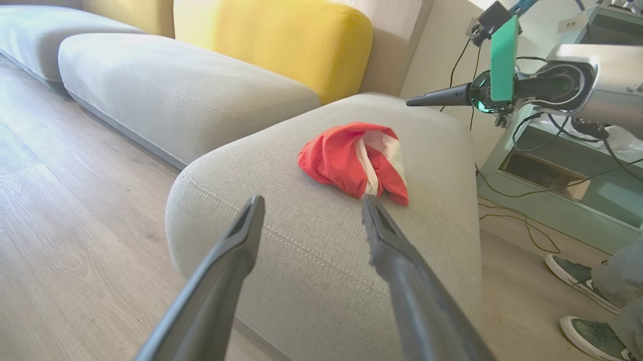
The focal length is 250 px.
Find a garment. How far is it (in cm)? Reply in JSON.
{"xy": [346, 160], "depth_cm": 37.7}
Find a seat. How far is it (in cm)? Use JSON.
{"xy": [251, 165], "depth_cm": 44.1}
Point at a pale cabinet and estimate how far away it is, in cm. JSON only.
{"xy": [536, 198], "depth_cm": 116.2}
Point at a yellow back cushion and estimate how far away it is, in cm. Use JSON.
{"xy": [281, 40], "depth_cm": 111.5}
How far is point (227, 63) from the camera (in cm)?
101.2
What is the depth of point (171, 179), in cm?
88.4
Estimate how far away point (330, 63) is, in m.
1.045
